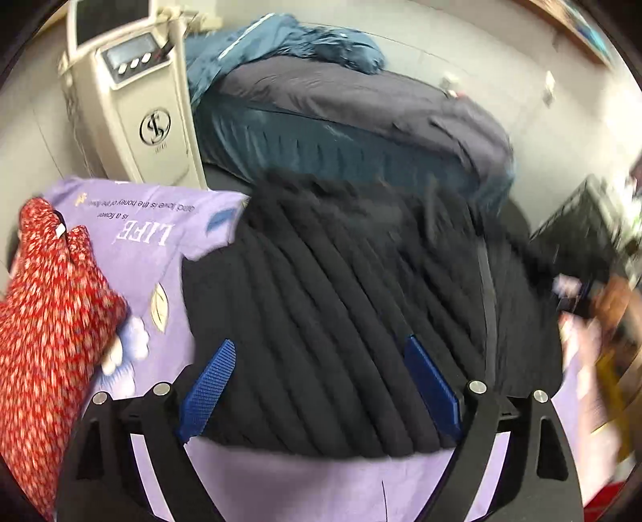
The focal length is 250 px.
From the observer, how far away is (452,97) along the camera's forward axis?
751mm

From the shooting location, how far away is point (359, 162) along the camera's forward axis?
80.8cm

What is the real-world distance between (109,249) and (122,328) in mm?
136

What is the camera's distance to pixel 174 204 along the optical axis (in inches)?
13.14

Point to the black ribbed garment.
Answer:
(341, 289)

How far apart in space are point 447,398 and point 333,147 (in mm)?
891

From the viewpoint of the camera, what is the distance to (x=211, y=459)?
6.61 inches

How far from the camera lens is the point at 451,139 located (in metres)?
0.553

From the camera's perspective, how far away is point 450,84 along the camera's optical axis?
0.857 meters

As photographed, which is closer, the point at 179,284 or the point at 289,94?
the point at 179,284

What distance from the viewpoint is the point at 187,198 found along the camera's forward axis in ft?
1.130

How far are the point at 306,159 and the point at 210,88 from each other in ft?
2.049

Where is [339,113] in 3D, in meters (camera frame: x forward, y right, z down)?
(0.695, 0.066, -0.515)

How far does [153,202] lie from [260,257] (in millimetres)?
249

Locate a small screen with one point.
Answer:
(130, 51)

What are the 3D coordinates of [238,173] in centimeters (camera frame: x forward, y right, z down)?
(124.8, -45.2, -53.6)

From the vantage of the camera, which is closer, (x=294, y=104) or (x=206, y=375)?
(x=206, y=375)

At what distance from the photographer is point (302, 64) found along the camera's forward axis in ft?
2.760

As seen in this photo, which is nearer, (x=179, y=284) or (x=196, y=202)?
(x=179, y=284)

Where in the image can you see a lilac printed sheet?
(132, 233)

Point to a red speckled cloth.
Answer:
[48,313]
